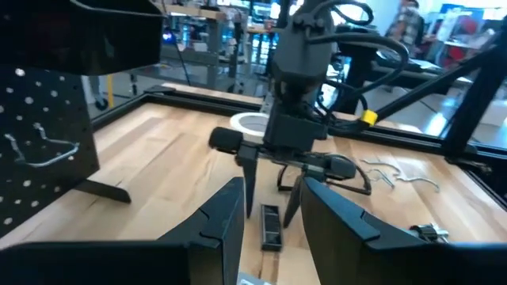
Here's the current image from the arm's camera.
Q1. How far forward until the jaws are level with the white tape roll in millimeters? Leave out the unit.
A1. 413

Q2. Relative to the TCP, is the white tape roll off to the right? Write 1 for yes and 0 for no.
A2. 0

